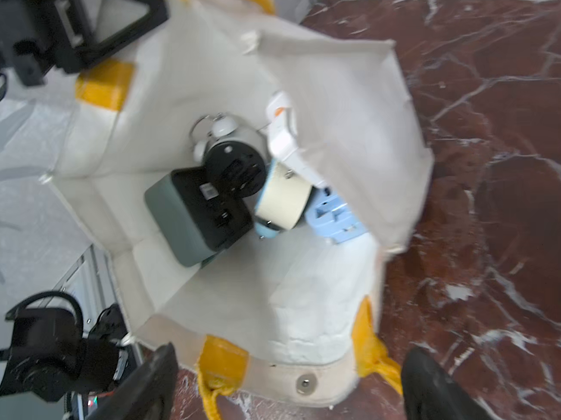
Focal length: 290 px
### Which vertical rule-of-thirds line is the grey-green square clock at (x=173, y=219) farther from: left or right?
right

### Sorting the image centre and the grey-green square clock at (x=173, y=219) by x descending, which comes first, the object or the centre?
the centre

